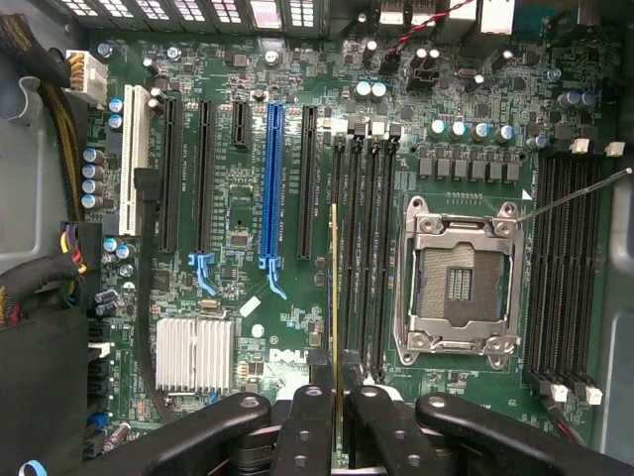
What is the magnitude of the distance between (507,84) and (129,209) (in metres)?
0.237

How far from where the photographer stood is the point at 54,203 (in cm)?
22.1

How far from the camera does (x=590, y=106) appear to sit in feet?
0.769

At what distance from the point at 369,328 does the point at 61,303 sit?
17.6 cm

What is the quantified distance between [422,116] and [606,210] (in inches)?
5.03

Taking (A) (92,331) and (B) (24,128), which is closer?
(B) (24,128)

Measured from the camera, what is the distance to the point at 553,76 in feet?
0.764

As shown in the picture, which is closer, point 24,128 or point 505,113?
point 24,128

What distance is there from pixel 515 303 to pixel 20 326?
26.0 cm

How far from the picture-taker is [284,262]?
0.781 ft

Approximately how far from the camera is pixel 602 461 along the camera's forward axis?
0.250 ft

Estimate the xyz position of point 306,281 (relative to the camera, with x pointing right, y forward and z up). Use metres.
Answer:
(-0.006, 0.239, -0.023)

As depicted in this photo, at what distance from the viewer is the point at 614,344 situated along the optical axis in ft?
0.760

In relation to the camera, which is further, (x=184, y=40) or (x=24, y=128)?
(x=184, y=40)

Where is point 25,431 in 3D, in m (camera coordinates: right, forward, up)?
(-0.129, 0.171, -0.084)

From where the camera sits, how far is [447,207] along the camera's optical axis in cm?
23.6

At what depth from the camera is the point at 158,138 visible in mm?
236

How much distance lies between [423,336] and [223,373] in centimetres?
12.2

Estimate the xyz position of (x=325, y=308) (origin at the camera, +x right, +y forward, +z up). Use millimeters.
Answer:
(6, 239, -40)

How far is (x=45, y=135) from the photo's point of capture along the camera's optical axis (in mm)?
211

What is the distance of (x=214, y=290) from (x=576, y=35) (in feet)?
0.837
